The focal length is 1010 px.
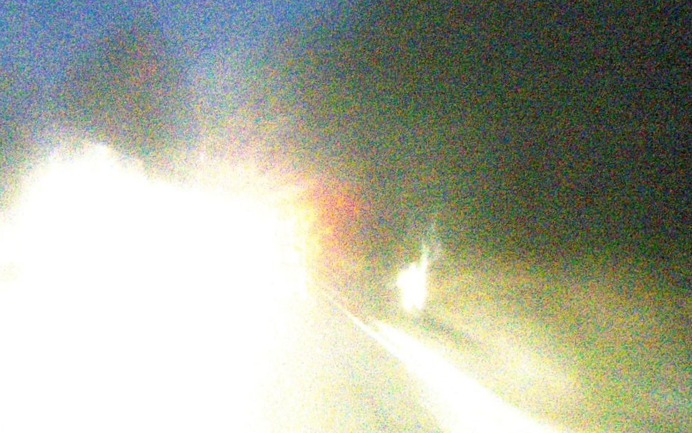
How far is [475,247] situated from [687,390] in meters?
25.4

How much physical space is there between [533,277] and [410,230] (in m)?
7.77

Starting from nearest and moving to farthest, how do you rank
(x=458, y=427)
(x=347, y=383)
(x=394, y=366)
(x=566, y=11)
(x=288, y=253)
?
(x=458, y=427), (x=347, y=383), (x=394, y=366), (x=566, y=11), (x=288, y=253)

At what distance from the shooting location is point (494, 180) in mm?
30915

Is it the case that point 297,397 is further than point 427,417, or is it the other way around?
point 297,397

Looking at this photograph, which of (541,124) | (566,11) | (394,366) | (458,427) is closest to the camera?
(458,427)

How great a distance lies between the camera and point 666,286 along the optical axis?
17.6 metres

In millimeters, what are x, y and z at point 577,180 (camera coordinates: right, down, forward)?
(5546, -819, 24611)

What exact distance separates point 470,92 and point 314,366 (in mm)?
25924

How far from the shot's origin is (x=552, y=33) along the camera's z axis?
24.4 m

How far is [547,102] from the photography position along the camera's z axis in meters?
25.8

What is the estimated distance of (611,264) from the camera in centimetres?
2065

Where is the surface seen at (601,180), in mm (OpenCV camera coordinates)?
(5153, -679, 20790)

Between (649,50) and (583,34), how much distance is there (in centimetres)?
304

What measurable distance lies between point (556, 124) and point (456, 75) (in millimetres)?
10169

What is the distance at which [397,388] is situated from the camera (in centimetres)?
1004

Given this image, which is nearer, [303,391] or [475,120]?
[303,391]

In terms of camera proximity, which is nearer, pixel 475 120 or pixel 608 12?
pixel 608 12

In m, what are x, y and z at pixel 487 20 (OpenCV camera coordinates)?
(3.66, -4.86, 26.63)

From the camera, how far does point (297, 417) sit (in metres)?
8.33

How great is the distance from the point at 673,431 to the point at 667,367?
11.9 feet

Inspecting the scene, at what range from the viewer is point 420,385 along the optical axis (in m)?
10.2

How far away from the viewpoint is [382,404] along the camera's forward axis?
29.8 ft
